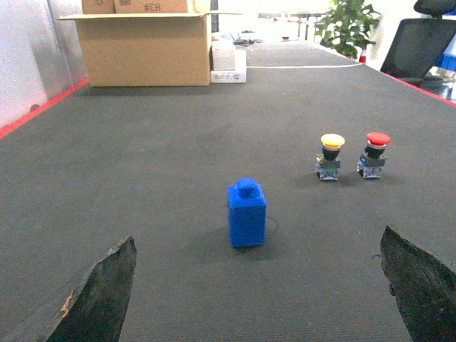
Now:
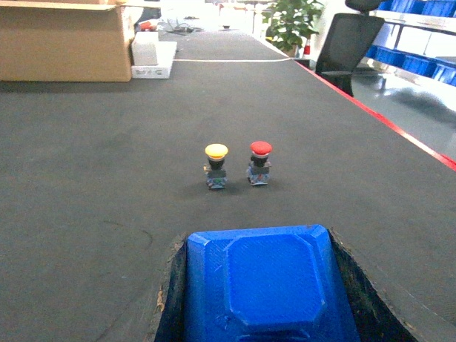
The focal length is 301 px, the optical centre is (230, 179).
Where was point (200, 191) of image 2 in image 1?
[312, 181]
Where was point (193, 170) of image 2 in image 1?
[298, 162]
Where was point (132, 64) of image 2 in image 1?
[211, 69]
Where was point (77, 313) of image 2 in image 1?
[225, 287]
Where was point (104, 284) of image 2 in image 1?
[243, 262]
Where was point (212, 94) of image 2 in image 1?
[292, 96]
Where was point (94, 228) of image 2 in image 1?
[217, 211]
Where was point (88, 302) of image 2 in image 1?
[233, 278]
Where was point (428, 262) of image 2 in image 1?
out of view
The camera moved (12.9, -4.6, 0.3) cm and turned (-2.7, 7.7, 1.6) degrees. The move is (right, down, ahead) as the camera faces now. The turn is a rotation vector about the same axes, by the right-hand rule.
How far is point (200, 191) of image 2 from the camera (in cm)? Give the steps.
In image 1: (312, 181)
Lens distortion: small
Corrected for the turn = (312, 181) rotated by (2.7, -7.7, -1.6) degrees = (270, 165)
Shift in x = 270 - 200 = 70 px
Pixels from centre = 270 - 230 = 40 px
Depth = (focal length * move right - pixels from centre * move ahead) / shift = (301 * 12.9 - 40 * 0.3) / 70 = (3882.9 - 12) / 70 = 3870.9 / 70 = 55.3 cm
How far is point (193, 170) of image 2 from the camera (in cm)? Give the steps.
In image 1: (298, 162)
Lens distortion: small
Corrected for the turn = (298, 162) rotated by (2.7, -7.7, -1.6) degrees = (256, 147)
Shift in x = 256 - 193 = 63 px
Pixels from centre = 256 - 230 = 26 px
Depth = (focal length * move right - pixels from centre * move ahead) / shift = (301 * 12.9 - 26 * 0.3) / 63 = (3882.9 - 7.8) / 63 = 3875.1 / 63 = 61.5 cm
